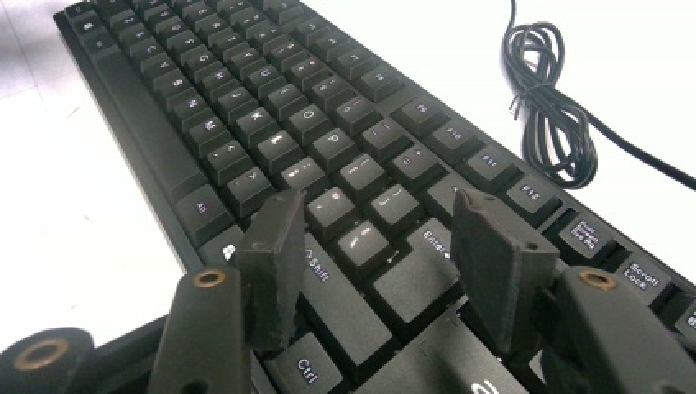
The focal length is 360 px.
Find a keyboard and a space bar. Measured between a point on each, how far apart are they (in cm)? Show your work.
Keyboard: at (256, 109), depth ~ 16.2 cm
Space bar: at (173, 163), depth ~ 15.0 cm
Offset across the image ~ 4.1 cm
Depth offset = 16.2 - 15.0 = 1.2 cm
Straight-line distance = sqrt(offset across the image**2 + depth offset**2) = sqrt(4.1**2 + 1.2**2) = 4.3 cm
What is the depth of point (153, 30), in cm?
21.0
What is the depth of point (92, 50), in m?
0.199
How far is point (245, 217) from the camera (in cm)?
13.4
